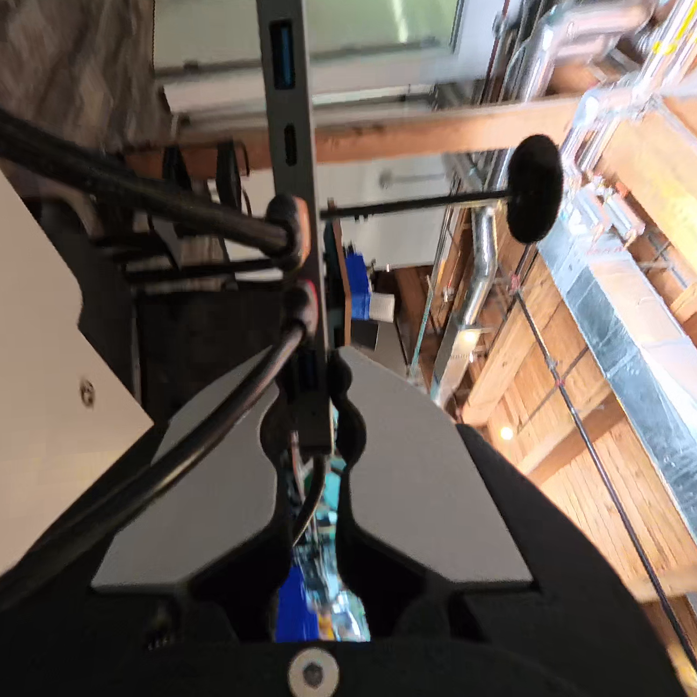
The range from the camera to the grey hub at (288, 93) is 4 inches.
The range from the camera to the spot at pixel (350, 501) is 3 inches.
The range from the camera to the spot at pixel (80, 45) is 86 inches.
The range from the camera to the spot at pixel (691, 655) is 95 inches.
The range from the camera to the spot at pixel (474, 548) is 3 inches.
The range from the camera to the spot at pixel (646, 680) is 2 inches.
